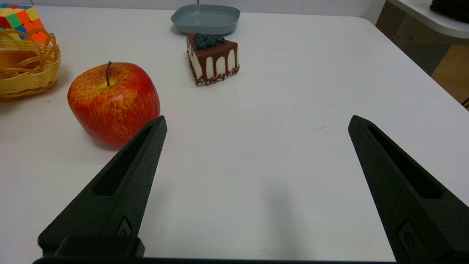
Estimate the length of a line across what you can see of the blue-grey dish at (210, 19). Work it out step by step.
Physical size ≈ 13.4 cm
Opposite edges: (171, 17), (237, 21)
Size in pixels = sqrt((237 - 171)^2 + (21 - 17)^2) = 66 px
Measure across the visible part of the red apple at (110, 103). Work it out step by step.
Physical size ≈ 7.3 cm
Opposite edges: (81, 124), (149, 77)
Size in pixels = sqrt((149 - 81)^2 + (124 - 77)^2) = 83 px
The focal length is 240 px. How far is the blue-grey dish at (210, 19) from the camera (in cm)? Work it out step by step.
Depth = focal length * physical size / size in pixels = 240 * 13.4 / 66 = 48.7 cm
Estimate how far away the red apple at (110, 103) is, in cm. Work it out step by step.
Depth = focal length * physical size / size in pixels = 240 * 7.3 / 83 = 21.1 cm
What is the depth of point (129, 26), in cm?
49.2
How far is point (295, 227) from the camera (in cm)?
18.8
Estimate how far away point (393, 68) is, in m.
0.382
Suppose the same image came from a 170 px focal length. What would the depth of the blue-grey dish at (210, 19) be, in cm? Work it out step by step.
Depth = focal length * physical size / size in pixels = 170 * 13.4 / 66 = 34.5 cm
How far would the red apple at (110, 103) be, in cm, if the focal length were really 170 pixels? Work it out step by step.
Depth = focal length * physical size / size in pixels = 170 * 7.3 / 83 = 15.0 cm
